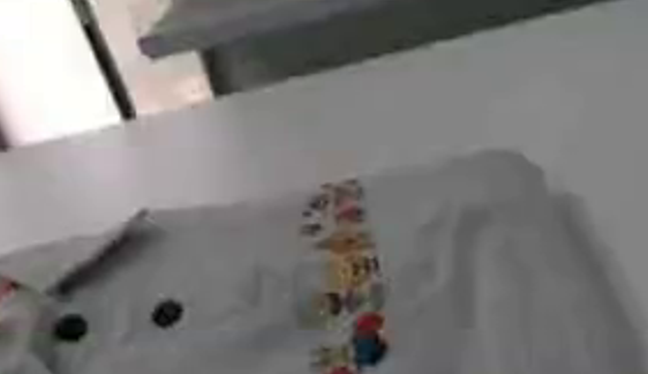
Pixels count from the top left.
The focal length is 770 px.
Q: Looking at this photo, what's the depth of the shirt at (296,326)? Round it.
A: 31 cm
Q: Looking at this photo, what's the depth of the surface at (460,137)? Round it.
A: 45 cm
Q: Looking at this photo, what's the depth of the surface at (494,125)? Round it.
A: 45 cm
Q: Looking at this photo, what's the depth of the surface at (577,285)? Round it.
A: 29 cm
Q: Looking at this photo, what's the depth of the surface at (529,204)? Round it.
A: 34 cm
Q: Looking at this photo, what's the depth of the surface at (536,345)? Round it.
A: 26 cm
